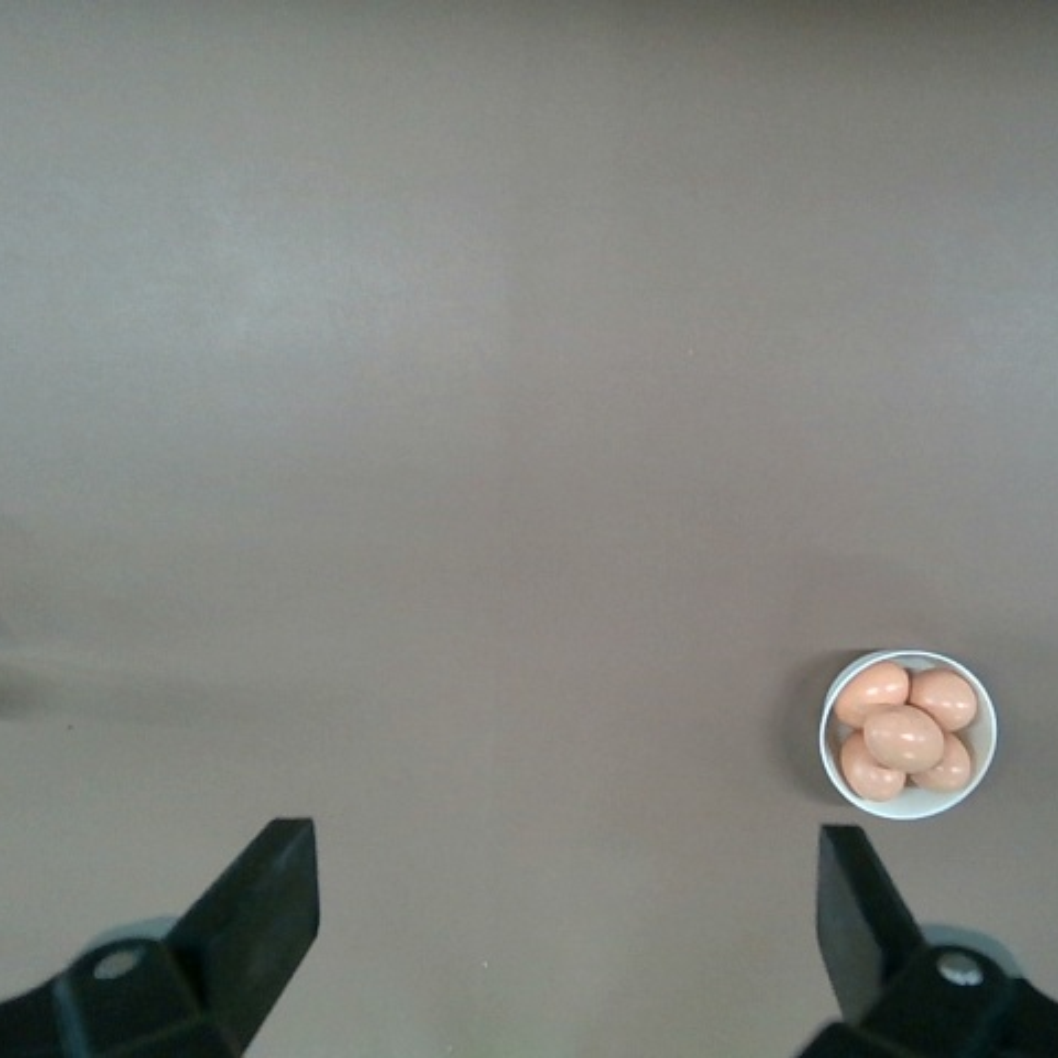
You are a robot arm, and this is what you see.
Q1. Suppose the egg at (902, 732) and the bowl at (918, 803) traded containers that were each made to measure. Which would end up not fitting, the egg at (902, 732) or the bowl at (918, 803)?
A1. the bowl

Q2. If a spotlight crossed the photo starting at the right edge, would it light the egg at (902, 732) before or after lighting the centre?
A2. before

Q3. If the camera wanted to lean toward the egg at (902, 732), which way would it lean, left or right?
A3. right

